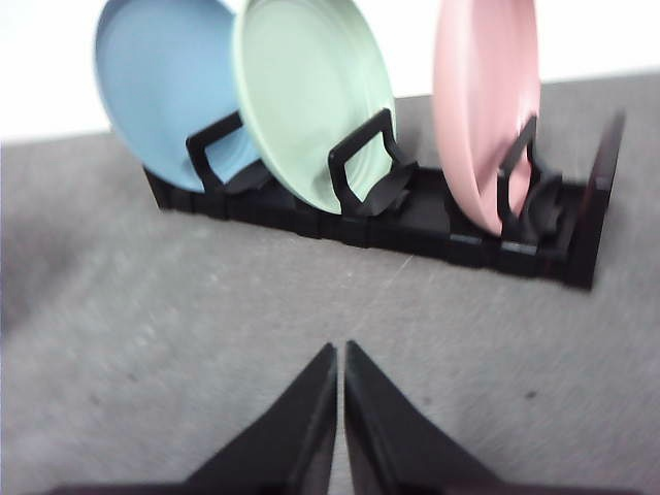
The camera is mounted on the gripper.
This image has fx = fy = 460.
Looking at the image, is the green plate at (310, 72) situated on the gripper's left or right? Left.
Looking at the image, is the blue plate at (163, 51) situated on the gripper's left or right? Left.
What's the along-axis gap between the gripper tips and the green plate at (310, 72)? 12.5 inches.
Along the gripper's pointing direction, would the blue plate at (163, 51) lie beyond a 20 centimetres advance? Yes.
